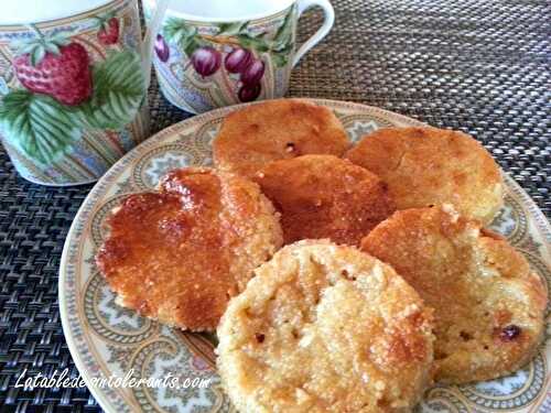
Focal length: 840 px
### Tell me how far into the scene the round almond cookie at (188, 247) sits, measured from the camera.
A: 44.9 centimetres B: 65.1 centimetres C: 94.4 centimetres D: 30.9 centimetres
D

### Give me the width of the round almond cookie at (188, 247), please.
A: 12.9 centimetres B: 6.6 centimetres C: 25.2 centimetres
B

